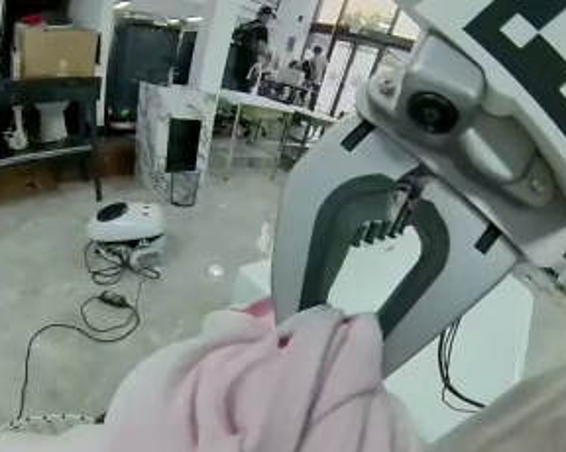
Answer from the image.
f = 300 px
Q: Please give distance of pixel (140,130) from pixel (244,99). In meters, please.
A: 1.060 m.
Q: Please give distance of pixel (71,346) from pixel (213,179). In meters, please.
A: 2.235 m.
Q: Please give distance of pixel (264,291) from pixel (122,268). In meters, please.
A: 1.130 m.
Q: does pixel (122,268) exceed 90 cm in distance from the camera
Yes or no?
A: Yes.
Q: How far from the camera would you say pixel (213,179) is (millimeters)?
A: 3024 mm.
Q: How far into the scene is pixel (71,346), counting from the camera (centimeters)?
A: 98.1 cm.
